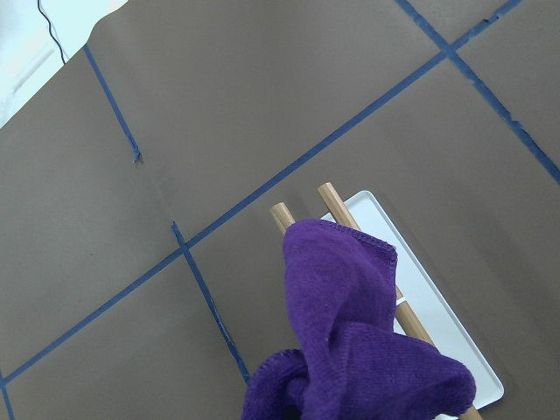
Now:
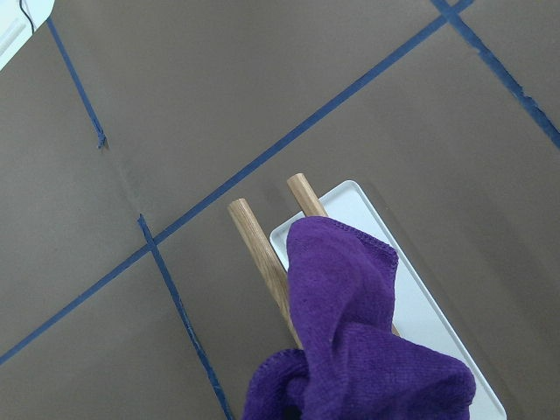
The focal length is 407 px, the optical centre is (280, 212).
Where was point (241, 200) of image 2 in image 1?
[281, 204]
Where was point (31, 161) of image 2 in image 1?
[67, 174]
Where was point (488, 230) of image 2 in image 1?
[484, 232]
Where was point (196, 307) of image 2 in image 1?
[226, 304]
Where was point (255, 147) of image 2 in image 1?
[279, 162]
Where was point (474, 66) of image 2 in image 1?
[470, 95]
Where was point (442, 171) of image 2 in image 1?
[444, 183]
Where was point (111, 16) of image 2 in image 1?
[146, 45]
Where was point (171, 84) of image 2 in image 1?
[203, 106]
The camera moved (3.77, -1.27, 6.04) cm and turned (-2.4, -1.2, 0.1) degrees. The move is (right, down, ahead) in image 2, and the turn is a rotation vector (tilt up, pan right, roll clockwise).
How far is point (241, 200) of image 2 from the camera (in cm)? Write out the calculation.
In image 1: (281, 204)
Lens distortion: small
Without the rotation = (281, 204) rotated by (2.4, 1.2, -0.1) degrees = (290, 187)
Parallax in x = 290 - 241 = 49 px
Pixels from centre = 290 - 280 = 10 px
Depth = (focal length * move right - pixels from centre * move ahead) / parallax = (407 * 3.77 - 10 * 6.04) / 49 = (1534.39 - 60.4) / 49 = 1473.99 / 49 = 30.1 cm
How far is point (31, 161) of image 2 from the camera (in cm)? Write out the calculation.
In image 1: (67, 174)
Lens distortion: small
Without the rotation = (67, 174) rotated by (2.4, 1.2, -0.1) degrees = (77, 158)
Parallax in x = 77 - 31 = 46 px
Pixels from centre = 77 - 280 = -203 px
Depth = (focal length * move right - pixels from centre * move ahead) / parallax = (407 * 3.77 - (-203) * 6.04) / 46 = (1534.39 - (-1226.12)) / 46 = 2760.51 / 46 = 60.0 cm
